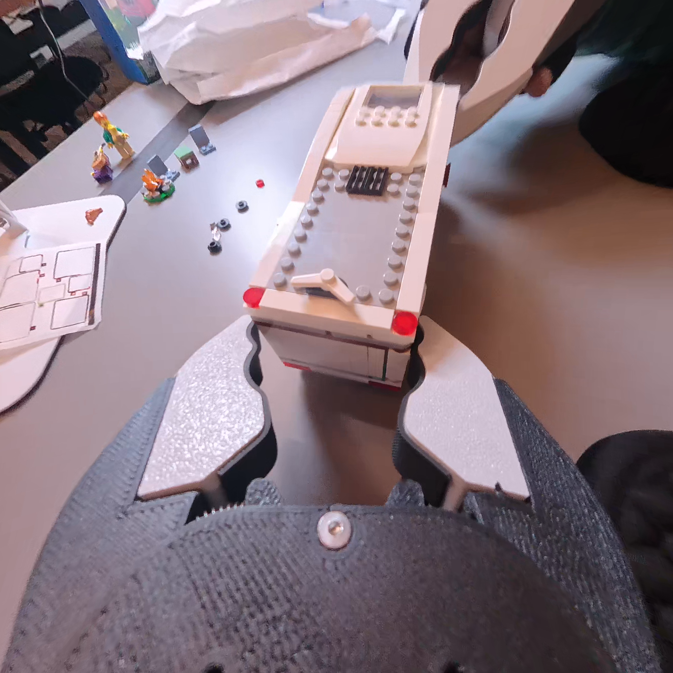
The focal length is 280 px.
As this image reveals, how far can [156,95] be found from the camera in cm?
41.4

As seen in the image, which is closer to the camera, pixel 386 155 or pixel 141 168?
pixel 386 155

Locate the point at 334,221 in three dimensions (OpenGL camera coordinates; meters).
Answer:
(-0.001, 0.049, -0.119)

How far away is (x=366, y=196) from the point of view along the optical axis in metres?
0.124

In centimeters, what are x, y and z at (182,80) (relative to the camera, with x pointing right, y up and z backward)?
(-21.4, 35.8, -39.4)

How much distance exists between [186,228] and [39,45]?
6.495 feet

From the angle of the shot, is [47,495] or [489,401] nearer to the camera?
[489,401]

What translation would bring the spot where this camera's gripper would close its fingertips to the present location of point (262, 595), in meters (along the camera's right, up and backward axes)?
(-0.011, -0.048, 0.102)

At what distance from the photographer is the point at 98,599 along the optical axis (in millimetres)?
45

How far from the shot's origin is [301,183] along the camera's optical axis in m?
0.132

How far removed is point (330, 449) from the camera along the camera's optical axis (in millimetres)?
151

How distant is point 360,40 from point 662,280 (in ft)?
1.500

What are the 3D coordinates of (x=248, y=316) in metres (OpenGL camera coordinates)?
(-0.037, 0.008, -0.119)

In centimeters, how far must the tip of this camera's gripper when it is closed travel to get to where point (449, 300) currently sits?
8.5

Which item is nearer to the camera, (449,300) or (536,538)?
(536,538)

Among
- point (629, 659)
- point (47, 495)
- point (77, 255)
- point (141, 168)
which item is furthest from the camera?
point (141, 168)

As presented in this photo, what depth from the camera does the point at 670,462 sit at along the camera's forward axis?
4.43 inches

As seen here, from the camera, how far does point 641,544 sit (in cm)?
10.3

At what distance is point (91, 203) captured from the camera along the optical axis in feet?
0.957

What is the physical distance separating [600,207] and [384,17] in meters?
0.464

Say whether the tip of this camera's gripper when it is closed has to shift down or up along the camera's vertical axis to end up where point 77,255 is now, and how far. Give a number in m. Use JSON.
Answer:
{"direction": "up", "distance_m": 0.062}

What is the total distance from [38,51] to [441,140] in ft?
7.700

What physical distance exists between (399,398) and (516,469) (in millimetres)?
95

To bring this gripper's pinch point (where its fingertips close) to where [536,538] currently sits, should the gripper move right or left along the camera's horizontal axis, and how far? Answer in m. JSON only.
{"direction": "right", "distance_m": 0.037}

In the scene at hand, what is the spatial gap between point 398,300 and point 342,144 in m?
0.091

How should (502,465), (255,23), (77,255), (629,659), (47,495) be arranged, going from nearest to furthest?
(629,659) < (502,465) < (47,495) < (77,255) < (255,23)

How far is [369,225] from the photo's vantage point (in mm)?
116
